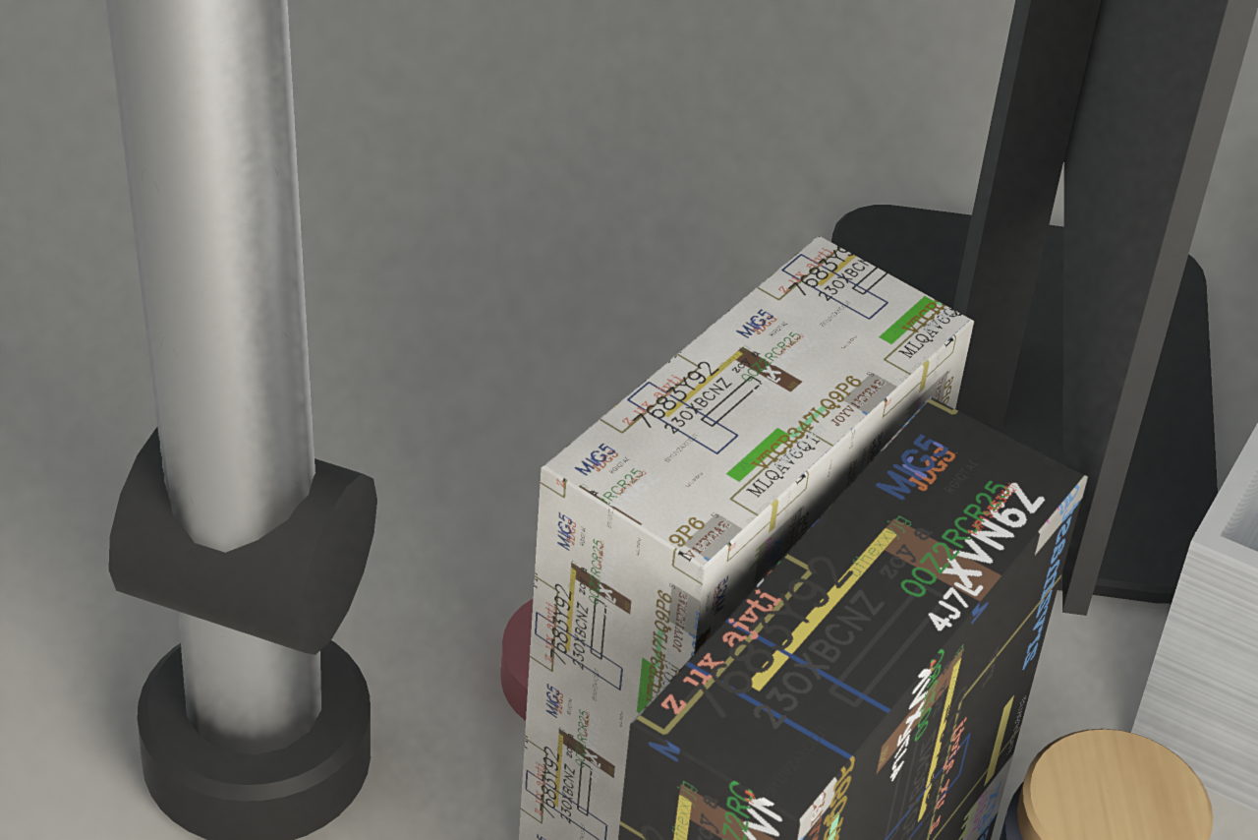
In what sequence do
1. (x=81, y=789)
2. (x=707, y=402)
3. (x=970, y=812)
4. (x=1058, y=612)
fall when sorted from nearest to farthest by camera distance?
(x=707, y=402)
(x=970, y=812)
(x=81, y=789)
(x=1058, y=612)

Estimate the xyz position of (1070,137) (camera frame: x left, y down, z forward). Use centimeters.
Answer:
(-17.0, -10.9, 103.2)

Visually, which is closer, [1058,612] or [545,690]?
[545,690]

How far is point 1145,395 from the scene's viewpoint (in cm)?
80.6

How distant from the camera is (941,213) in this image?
122.9 cm

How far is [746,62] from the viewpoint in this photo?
131.7 centimetres

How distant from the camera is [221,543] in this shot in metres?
0.874

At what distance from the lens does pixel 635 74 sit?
51.35 inches

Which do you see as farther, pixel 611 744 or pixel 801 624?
pixel 611 744

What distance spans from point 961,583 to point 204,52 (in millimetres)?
272

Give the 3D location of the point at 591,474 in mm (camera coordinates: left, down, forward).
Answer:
(12, 17, 818)

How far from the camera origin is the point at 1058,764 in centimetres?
86.0

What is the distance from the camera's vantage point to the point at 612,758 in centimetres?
88.5

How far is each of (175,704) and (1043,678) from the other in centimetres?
33.6

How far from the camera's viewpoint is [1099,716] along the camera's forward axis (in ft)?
3.401

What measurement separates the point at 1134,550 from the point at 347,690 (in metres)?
0.330

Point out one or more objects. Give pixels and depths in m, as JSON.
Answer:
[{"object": "monitor", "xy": [1122, 270], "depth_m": 0.839}]

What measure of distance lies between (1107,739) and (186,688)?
32.3cm
